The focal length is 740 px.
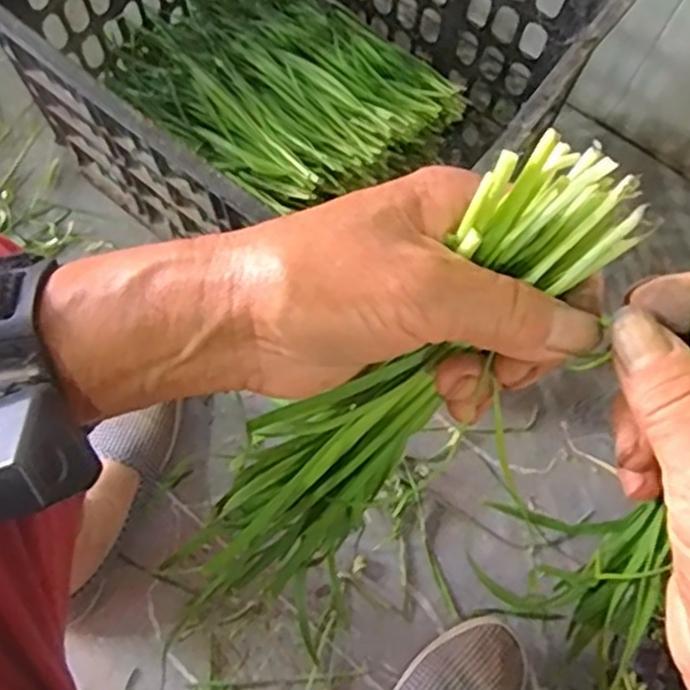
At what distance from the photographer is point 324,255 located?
20.3cm

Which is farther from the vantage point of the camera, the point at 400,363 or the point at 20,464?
the point at 400,363

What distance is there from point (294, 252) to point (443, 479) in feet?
1.711

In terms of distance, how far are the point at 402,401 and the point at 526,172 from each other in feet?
0.298

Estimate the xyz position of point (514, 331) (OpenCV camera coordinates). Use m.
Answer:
(0.047, -0.004, 0.211)

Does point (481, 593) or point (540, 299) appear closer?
point (540, 299)

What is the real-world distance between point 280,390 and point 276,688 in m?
0.490

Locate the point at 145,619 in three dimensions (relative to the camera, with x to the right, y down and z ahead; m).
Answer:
(-0.173, 0.236, 0.646)

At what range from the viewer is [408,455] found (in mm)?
702

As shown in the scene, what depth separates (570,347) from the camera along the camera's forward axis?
22.0cm

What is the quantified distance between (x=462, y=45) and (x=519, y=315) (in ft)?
2.159

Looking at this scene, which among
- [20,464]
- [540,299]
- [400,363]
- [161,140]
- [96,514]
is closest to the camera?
[20,464]

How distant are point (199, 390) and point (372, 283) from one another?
0.074 metres

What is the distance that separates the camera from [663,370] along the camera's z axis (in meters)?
0.205

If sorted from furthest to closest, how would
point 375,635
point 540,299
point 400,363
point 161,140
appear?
point 375,635, point 161,140, point 400,363, point 540,299

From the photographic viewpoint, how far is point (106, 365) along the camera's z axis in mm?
230

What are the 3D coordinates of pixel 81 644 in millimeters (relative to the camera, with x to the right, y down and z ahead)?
(-227, 255, 640)

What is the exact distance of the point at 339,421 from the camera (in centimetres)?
26.0

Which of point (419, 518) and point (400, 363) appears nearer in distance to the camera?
point (400, 363)

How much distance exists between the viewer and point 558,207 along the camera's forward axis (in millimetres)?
219

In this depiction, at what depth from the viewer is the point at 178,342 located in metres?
0.224

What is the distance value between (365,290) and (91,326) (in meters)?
0.087

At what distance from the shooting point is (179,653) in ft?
2.122
